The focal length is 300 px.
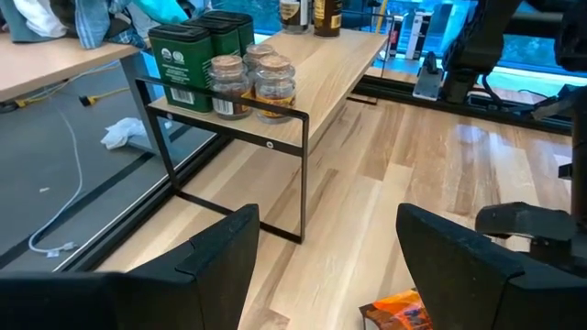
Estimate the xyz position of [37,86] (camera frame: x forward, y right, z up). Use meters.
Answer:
(0.786, -0.695, 0.218)

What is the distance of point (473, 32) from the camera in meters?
0.526

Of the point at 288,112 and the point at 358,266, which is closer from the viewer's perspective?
the point at 288,112

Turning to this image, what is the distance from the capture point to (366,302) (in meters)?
0.315

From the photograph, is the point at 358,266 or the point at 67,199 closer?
the point at 358,266

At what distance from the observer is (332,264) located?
35.1cm

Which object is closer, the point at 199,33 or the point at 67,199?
the point at 199,33

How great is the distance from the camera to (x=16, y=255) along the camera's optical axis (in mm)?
1255

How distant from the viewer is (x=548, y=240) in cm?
19.3

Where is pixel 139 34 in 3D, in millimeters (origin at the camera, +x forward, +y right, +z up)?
(1040, -554, 474)

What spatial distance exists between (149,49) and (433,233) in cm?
121.5

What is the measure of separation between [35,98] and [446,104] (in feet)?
9.814

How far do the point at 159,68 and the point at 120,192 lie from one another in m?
1.492

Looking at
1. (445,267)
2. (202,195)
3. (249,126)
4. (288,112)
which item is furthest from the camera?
(202,195)

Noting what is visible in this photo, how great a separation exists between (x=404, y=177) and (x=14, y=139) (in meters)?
2.478

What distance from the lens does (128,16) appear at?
1.018m

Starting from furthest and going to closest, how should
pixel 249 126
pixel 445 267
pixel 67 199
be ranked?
1. pixel 67 199
2. pixel 249 126
3. pixel 445 267

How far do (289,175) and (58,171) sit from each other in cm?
180.5

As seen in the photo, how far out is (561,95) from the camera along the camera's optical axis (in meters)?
0.591

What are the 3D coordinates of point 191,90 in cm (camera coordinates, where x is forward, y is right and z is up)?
(30.1, -10.7, 7.9)

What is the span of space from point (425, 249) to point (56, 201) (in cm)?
190.1

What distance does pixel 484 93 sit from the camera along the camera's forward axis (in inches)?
25.85

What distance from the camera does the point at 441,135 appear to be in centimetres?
57.1
